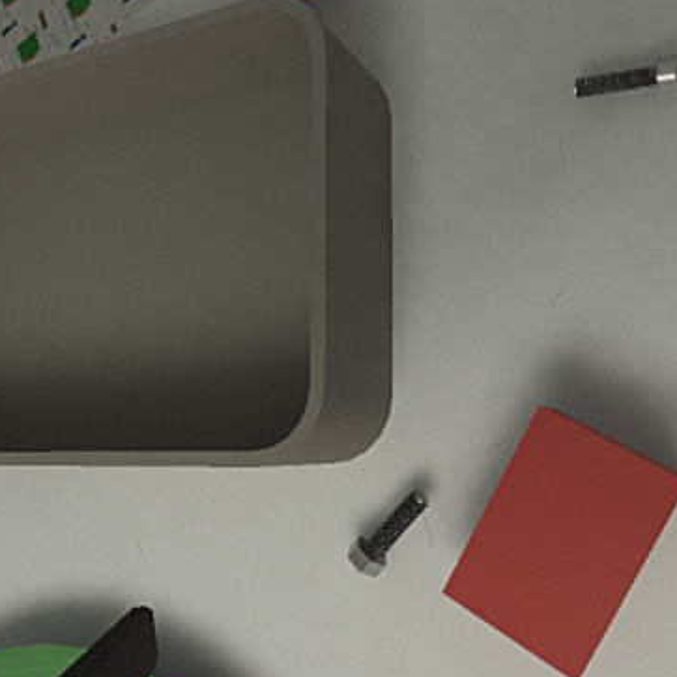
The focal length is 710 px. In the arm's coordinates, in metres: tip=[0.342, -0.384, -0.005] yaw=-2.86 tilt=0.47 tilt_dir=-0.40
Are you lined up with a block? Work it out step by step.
Block: at (563, 539)
Spot straight below the gripper: (565, 571)
Offset right in the picture ~ 0.000 m
Offset up in the picture ~ 0.006 m
Picture right, in the arm's axes = (cos(yaw), sin(yaw)) = (cos(-2.86), sin(-2.86)) = (-0.961, -0.278)
Picture up, in the arm's axes = (-sin(yaw), cos(yaw)) = (0.278, -0.961)
Move = offset right * picture right + offset up * picture up = 0.000 * (-0.961, -0.278) + 0.006 * (0.278, -0.961) = (0.002, -0.006) m
New position = tip + move = (0.342, -0.384) + (0.002, -0.006) = (0.344, -0.390) m
Distance to move = sqrt(0.002**2 + (-0.006)**2) = 0.006 m
Lined up (within 0.02 m)? 0.006 < 0.02, so yes
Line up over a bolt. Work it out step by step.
Bolt: at (386, 535)
Spot straight below the gripper: (565, 571)
Offset right in the picture ~ -0.048 m
Offset up in the picture ~ 0.004 m
Picture right, in the arm's axes = (cos(yaw), sin(yaw)) = (cos(-2.86), sin(-2.86)) = (-0.961, -0.278)
Picture up, in the arm's axes = (-sin(yaw), cos(yaw)) = (0.278, -0.961)
Move = offset right * picture right + offset up * picture up = -0.048 * (-0.961, -0.278) + 0.004 * (0.278, -0.961) = (0.047, 0.010) m
New position = tip + move = (0.342, -0.384) + (0.047, 0.010) = (0.389, -0.374) m
Distance to move = sqrt(0.047**2 + 0.010**2) = 0.048 m
Lined up already (within 0.02 m)? 0.048 >= 0.02, so no
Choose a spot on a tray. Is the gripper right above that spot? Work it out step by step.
Tray: at (129, 257)
Spot straight below the gripper: (565, 571)
Offset right in the picture ~ -0.138 m
Offset up in the picture ~ 0.090 m
Picture right, in the arm's axes = (cos(yaw), sin(yaw)) = (cos(-2.86), sin(-2.86)) = (-0.961, -0.278)
Picture up, in the arm's axes = (-sin(yaw), cos(yaw)) = (0.278, -0.961)
Move = offset right * picture right + offset up * picture up = -0.138 * (-0.961, -0.278) + 0.090 * (0.278, -0.961) = (0.158, -0.048) m
New position = tip + move = (0.342, -0.384) + (0.158, -0.048) = (0.500, -0.432) m
Distance to move = sqrt(0.158**2 + (-0.048)**2) = 0.165 m
Lined up (within 0.02 m)? 0.165 >= 0.02, so no
